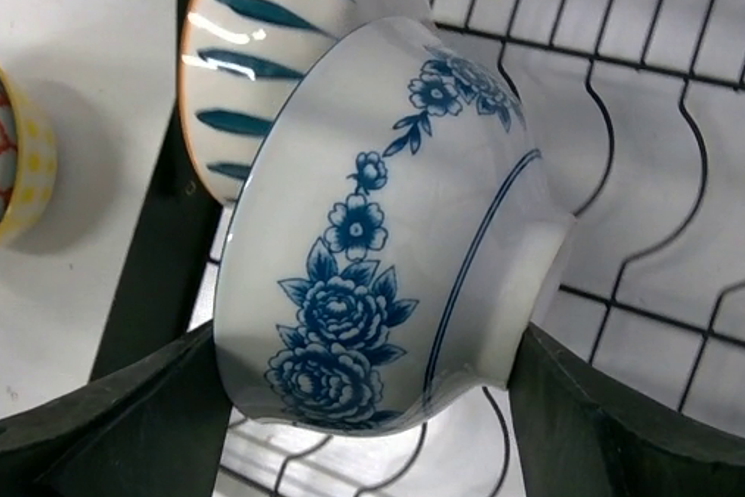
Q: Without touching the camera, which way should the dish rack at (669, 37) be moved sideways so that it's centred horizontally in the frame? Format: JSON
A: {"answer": "left"}
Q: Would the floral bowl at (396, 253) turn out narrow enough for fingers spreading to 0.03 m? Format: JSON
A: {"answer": false}
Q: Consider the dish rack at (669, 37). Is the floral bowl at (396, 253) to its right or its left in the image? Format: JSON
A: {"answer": "left"}
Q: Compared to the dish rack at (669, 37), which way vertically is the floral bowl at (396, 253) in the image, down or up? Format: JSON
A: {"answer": "down"}
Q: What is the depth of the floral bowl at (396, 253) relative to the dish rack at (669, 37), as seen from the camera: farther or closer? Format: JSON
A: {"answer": "closer"}
